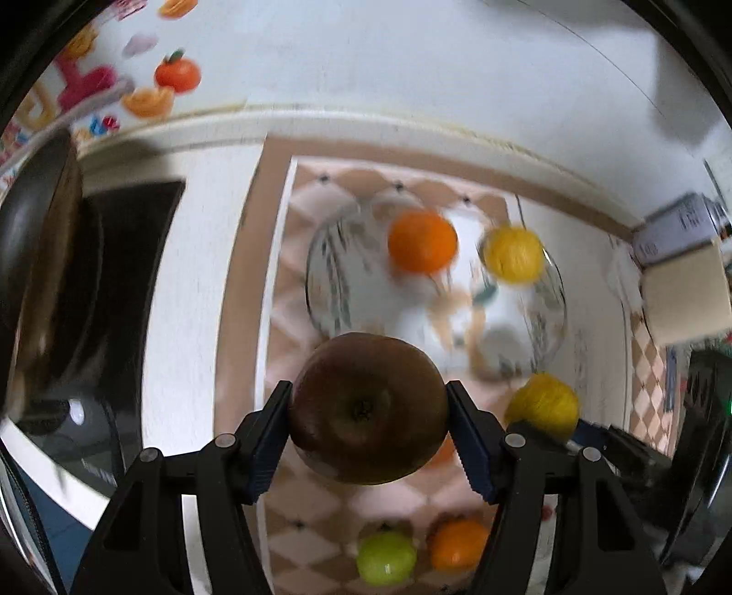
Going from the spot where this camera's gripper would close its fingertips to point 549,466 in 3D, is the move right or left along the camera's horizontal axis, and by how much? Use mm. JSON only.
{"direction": "right", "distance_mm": 48}

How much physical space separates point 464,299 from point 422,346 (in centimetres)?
6.8

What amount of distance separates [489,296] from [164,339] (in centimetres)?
33.7

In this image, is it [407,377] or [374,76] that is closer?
[407,377]

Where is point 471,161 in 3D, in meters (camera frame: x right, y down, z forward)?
(0.137, -0.197, 0.315)

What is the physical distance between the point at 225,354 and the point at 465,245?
0.267 m

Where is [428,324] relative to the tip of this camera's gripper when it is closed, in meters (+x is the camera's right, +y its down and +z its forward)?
(0.058, -0.021, 0.130)

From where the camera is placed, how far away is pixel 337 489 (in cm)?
21.9

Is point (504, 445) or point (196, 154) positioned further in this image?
point (196, 154)

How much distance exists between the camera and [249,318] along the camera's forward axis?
241 mm

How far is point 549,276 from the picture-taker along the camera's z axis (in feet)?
0.920

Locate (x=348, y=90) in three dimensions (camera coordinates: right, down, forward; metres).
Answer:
(-0.021, -0.235, 0.231)

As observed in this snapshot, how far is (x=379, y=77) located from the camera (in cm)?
21.3

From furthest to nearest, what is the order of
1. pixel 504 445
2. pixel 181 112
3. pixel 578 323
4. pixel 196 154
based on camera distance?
1. pixel 578 323
2. pixel 196 154
3. pixel 181 112
4. pixel 504 445

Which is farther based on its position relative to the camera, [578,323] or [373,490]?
[578,323]

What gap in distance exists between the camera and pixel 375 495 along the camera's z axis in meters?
0.223

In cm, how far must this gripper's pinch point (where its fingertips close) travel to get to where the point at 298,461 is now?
14.8

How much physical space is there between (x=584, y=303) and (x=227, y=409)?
46.1cm

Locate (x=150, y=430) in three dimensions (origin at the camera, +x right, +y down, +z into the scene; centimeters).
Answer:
(-21.6, 11.9, 19.8)

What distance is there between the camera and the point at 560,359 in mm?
289

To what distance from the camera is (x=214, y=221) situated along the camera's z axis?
0.256m

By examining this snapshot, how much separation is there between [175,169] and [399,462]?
0.389 m

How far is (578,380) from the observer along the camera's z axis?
11.35 inches

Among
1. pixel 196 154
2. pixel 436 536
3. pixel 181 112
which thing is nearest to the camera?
pixel 436 536

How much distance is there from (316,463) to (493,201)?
360 mm

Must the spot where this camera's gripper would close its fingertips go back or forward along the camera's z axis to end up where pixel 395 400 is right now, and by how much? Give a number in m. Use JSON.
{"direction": "back", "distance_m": 0.051}

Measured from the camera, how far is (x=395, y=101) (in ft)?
0.807
